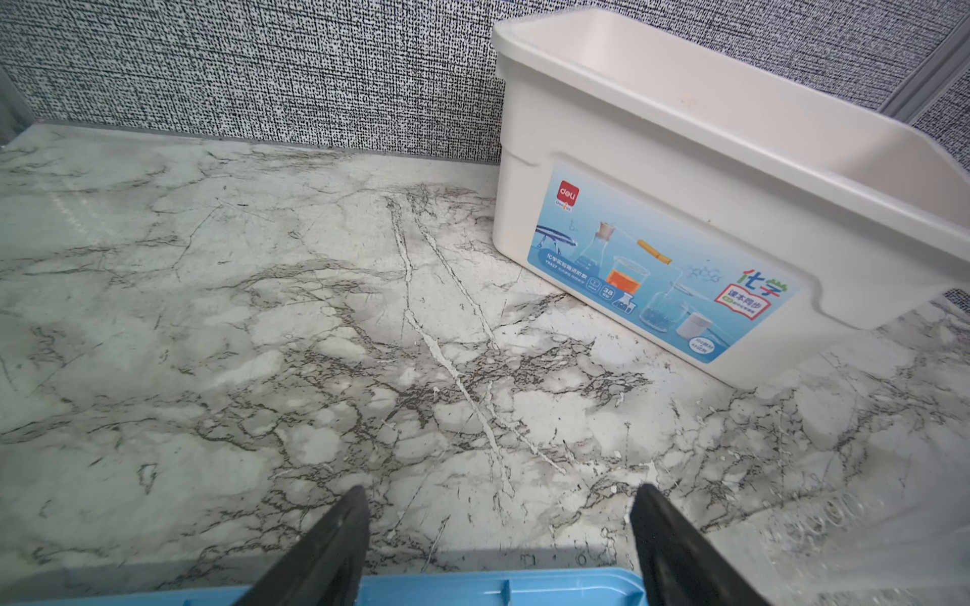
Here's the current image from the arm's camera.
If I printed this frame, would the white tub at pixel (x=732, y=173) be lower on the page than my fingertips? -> no
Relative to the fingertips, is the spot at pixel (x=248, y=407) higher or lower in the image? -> higher
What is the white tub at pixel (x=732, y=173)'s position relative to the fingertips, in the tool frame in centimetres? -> 13.7 centimetres right, 6.7 centimetres up, 14.6 centimetres forward
